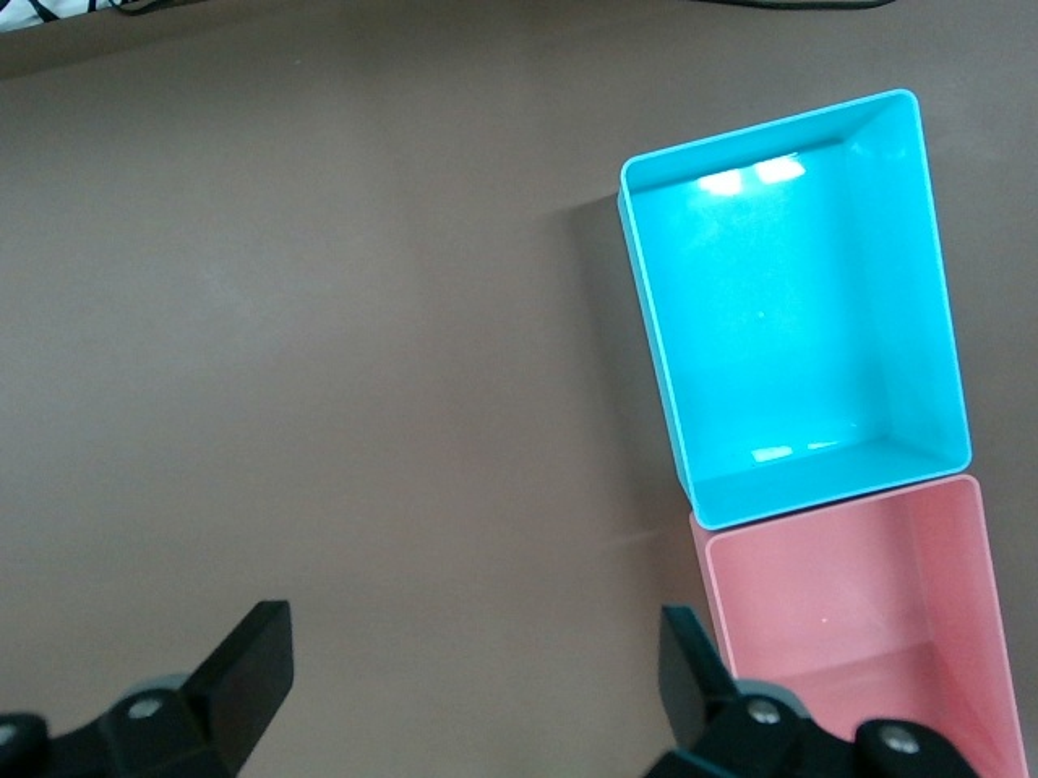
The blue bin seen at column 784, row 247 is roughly 24.7cm across.
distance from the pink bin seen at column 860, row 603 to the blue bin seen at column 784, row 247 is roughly 37.9cm
